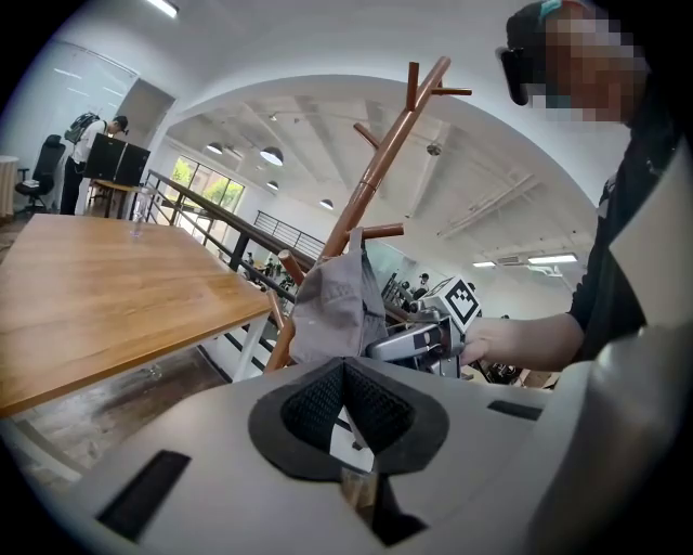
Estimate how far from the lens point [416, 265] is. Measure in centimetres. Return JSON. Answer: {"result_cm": 510.4}
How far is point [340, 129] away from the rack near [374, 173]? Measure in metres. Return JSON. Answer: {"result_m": 3.982}
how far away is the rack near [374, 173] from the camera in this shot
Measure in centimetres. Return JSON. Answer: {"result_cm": 20.1}
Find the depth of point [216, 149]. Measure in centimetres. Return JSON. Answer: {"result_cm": 312.9}
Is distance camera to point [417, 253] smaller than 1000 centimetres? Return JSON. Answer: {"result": true}
